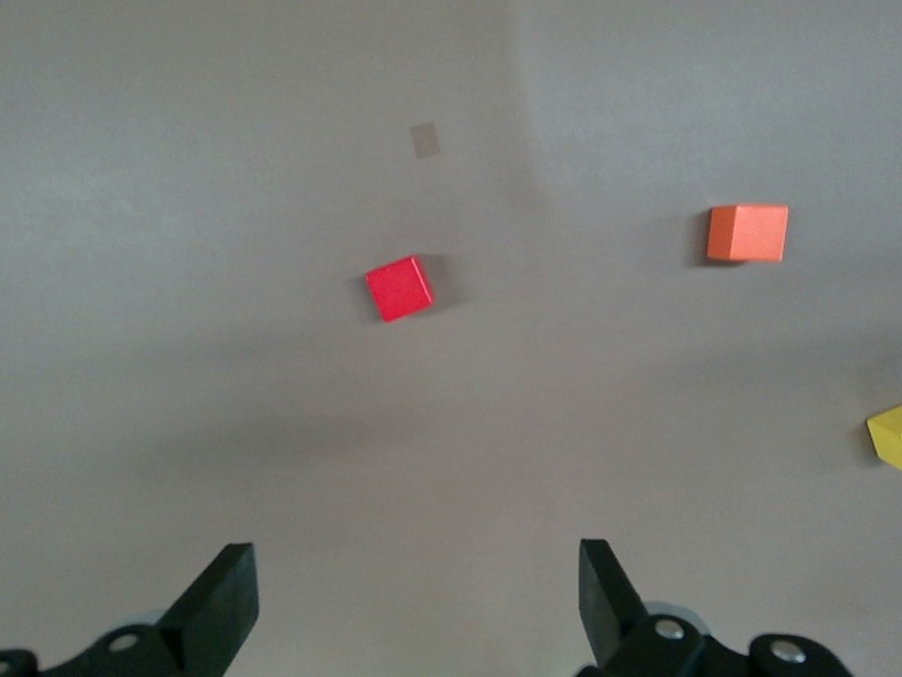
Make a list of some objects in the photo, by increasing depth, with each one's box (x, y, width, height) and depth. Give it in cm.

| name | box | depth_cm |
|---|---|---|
| orange cube | [708, 205, 80, 56] | 49.1 |
| red cube | [365, 255, 69, 67] | 49.5 |

